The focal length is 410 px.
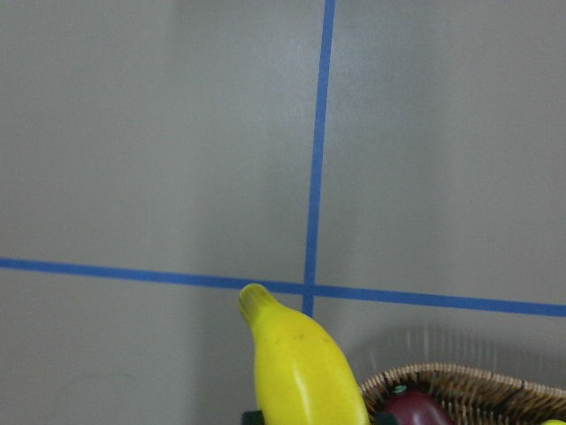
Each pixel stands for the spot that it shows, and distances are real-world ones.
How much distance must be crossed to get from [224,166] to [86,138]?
0.491 feet

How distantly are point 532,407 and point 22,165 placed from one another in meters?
0.520

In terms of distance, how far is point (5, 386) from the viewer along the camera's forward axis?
0.387 metres

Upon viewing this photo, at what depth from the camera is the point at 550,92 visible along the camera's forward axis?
0.385m

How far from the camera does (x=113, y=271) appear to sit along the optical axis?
15.58 inches

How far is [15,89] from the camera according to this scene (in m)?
0.438

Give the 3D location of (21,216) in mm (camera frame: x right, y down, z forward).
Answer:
(-266, 6, 413)

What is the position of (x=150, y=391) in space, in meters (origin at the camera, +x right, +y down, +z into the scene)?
(-0.122, 0.166, 0.374)

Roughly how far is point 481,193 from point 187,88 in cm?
30.5

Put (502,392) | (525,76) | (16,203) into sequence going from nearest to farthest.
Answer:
(502,392) < (525,76) < (16,203)

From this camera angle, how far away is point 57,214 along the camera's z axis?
41.0cm

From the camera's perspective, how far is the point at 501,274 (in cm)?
36.3

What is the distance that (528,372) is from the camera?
34.8 cm

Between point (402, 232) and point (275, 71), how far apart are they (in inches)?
8.02

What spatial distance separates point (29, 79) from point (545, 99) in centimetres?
52.6

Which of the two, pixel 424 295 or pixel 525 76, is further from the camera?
pixel 525 76

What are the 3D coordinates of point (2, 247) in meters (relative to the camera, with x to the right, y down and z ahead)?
(-0.283, 0.037, 0.410)

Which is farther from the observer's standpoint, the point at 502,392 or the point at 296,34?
the point at 296,34

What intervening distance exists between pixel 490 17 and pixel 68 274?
487 mm

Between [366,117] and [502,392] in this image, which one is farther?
[366,117]

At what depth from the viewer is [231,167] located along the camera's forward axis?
0.402 metres

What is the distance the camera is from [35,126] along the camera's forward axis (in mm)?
429

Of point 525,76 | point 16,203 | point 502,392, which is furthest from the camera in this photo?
point 16,203
